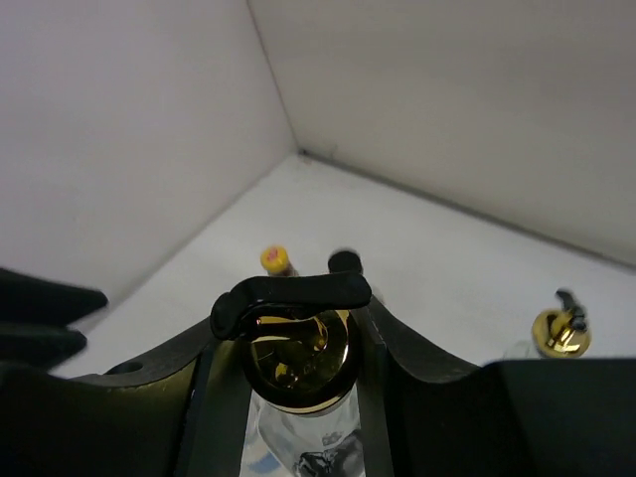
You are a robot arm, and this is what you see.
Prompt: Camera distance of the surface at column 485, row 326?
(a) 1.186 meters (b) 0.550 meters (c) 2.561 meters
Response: b

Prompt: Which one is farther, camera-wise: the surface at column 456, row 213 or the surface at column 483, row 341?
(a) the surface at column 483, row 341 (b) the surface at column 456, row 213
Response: b

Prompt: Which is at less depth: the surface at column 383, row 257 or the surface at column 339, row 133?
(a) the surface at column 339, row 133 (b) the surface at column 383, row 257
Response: b

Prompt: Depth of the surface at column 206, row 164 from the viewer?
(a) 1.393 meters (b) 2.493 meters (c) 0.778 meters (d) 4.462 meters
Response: c

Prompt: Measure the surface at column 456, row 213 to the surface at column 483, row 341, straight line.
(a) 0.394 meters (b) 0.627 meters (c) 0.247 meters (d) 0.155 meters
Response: c

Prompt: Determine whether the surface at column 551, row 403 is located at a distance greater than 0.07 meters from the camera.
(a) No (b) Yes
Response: a

